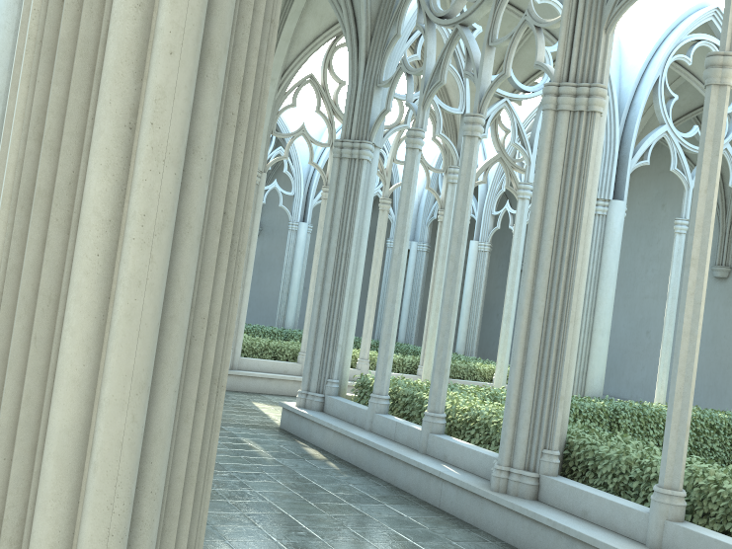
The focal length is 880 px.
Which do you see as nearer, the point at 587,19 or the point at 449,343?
the point at 587,19

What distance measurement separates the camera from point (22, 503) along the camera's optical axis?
2.30 m

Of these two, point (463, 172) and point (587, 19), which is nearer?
point (587, 19)

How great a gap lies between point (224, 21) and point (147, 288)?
776 millimetres

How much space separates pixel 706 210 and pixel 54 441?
5477mm

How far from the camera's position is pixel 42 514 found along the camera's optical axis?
2.25 metres

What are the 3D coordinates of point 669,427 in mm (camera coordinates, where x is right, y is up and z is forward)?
(2231, -1122, 6476)

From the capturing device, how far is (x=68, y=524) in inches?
88.7

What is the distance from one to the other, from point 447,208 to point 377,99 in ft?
6.51

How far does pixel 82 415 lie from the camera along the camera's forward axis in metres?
2.26

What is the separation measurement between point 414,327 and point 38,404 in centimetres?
2467

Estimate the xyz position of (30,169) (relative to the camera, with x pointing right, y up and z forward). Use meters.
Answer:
(-0.91, 0.28, 2.35)

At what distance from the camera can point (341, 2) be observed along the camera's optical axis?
39.6 feet

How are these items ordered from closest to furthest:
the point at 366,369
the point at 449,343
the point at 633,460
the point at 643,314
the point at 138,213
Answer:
the point at 138,213 → the point at 633,460 → the point at 449,343 → the point at 366,369 → the point at 643,314

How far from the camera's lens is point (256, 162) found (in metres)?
2.67

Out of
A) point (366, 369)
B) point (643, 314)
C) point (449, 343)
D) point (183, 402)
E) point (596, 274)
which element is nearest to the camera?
point (183, 402)

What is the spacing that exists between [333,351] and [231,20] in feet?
31.4

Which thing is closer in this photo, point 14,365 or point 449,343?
point 14,365

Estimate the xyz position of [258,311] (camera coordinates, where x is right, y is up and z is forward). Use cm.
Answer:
(-367, -126, 2983)

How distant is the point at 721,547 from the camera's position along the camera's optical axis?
593cm

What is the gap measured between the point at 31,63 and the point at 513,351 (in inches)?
240

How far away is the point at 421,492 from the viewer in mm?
8779

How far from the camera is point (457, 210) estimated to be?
950cm
